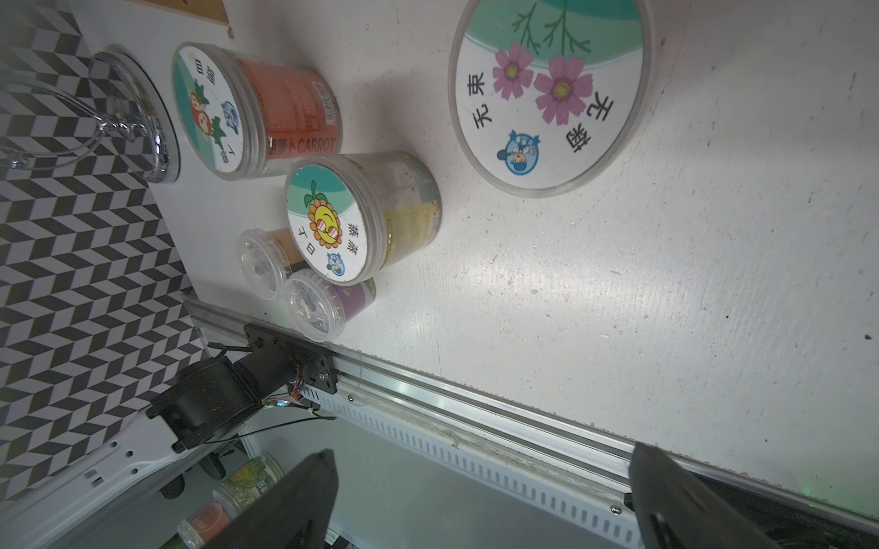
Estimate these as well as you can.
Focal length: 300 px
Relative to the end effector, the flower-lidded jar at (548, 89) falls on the right.
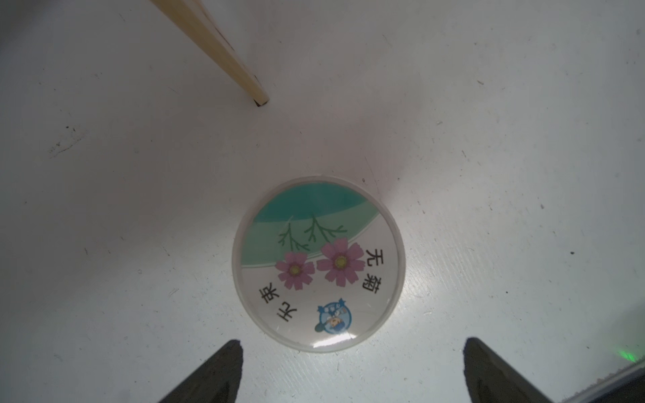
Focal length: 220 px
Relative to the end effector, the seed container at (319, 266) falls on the left.
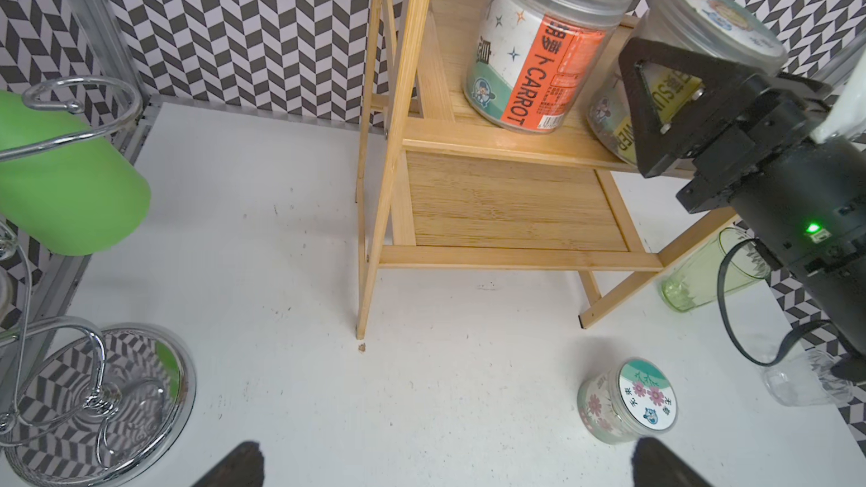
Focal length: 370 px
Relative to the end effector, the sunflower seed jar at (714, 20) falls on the right.
